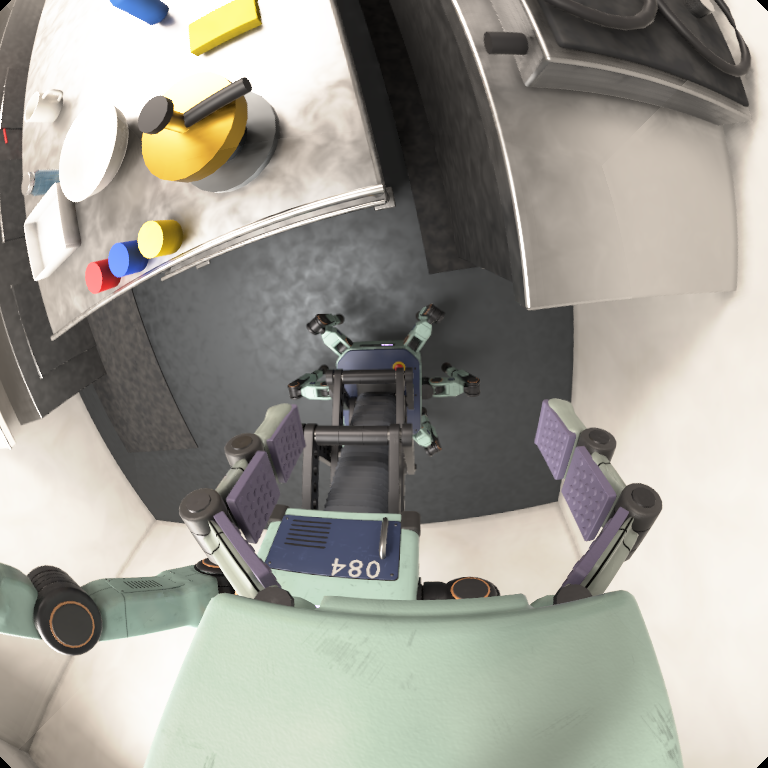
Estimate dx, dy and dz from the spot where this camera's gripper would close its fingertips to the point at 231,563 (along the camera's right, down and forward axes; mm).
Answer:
(-56, 30, -69)

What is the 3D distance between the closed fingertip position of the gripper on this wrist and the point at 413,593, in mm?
403

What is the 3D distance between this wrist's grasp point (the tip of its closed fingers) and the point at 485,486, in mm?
1828

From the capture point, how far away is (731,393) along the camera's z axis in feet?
1.390

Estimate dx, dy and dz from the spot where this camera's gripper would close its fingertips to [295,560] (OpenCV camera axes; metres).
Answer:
(-0.161, 0.273, 0.324)

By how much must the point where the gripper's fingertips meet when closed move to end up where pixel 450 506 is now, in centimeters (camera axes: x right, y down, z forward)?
(39.3, 73.7, 172.1)

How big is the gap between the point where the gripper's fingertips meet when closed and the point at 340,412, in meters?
0.804

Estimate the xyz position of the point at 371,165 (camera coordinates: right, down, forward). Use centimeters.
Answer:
(-1.9, -32.9, 40.9)

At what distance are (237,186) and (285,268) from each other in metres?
0.941

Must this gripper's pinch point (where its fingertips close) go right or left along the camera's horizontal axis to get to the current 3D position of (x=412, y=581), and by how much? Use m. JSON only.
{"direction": "right", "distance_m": 0.028}

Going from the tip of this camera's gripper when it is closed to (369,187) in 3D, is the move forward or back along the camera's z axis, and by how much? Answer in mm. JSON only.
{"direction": "forward", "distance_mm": 277}

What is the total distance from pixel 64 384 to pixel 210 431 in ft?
3.457

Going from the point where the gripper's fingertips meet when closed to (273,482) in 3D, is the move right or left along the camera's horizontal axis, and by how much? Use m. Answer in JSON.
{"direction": "left", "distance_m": 0.057}

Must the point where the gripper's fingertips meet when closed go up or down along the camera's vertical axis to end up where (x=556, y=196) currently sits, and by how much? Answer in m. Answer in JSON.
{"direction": "up", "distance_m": 0.290}

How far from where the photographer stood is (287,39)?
0.299 meters

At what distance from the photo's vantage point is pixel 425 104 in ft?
2.963

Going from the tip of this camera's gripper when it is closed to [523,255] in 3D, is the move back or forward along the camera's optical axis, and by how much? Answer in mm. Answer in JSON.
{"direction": "forward", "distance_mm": 277}

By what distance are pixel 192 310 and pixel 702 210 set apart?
1923mm

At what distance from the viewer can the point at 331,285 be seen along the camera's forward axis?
1.339 metres

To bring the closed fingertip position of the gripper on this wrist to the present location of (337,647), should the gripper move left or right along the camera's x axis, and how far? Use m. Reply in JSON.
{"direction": "left", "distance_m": 0.023}
